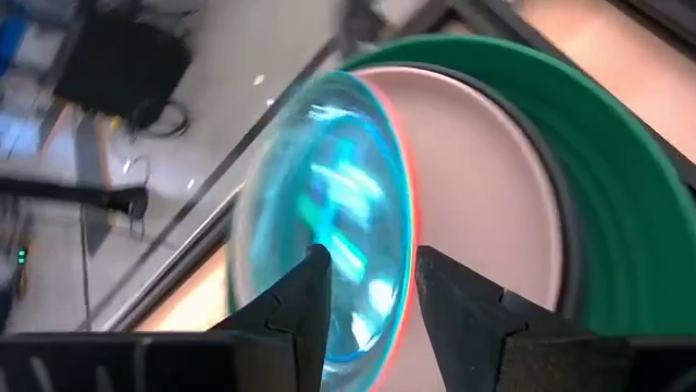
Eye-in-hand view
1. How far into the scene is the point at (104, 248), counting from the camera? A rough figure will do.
110 in
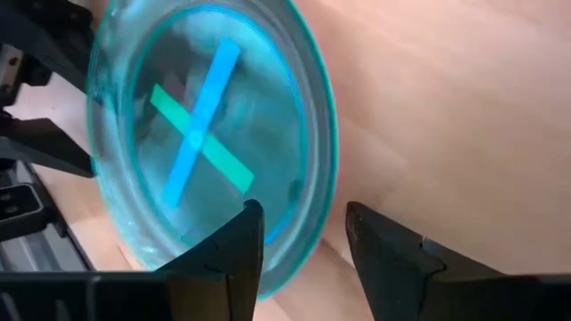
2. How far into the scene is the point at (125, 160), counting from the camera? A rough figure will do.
7 in
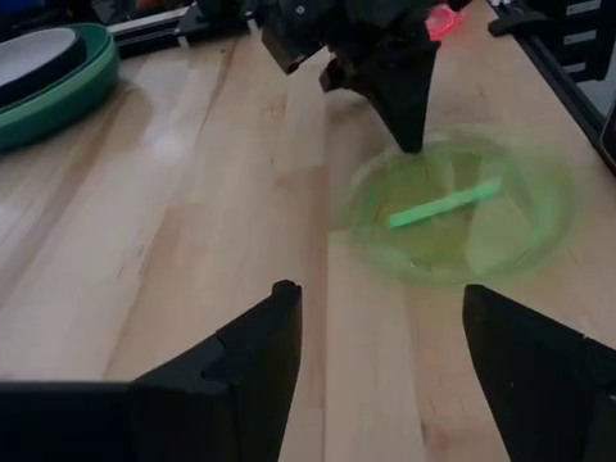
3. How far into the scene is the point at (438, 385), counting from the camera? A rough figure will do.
8 in
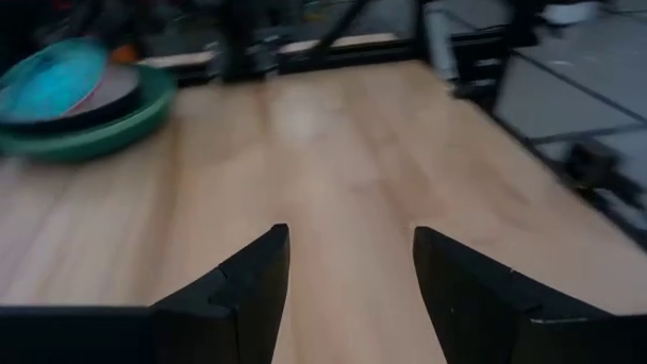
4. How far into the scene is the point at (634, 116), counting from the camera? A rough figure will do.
85 in
